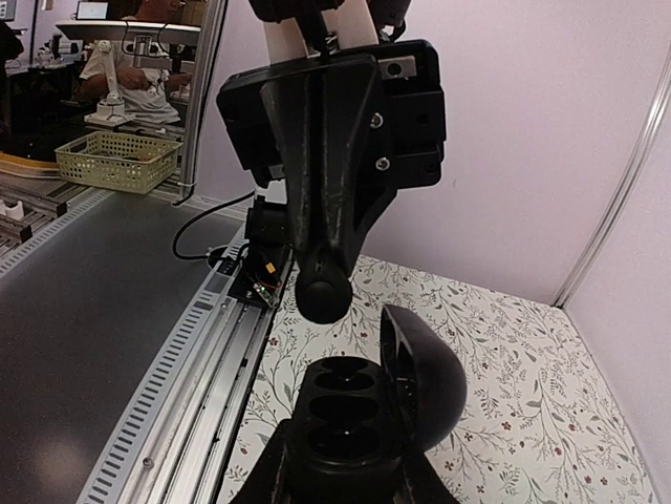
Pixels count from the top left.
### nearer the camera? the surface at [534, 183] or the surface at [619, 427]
the surface at [619, 427]

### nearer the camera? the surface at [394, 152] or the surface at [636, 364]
the surface at [394, 152]

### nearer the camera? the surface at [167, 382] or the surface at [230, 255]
the surface at [167, 382]

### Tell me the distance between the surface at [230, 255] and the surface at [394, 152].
21.5 inches

